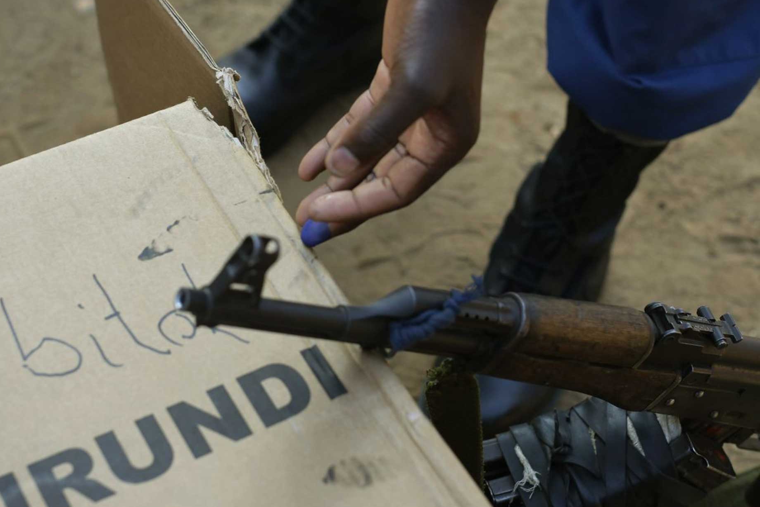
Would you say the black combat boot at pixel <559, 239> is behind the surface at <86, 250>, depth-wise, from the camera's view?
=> yes
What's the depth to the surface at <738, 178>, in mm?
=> 1292 millimeters
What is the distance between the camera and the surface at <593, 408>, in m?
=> 0.730 meters
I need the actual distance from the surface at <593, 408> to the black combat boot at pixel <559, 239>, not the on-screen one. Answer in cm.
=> 32.2 centimeters
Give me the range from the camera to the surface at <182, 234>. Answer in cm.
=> 63.8 centimeters
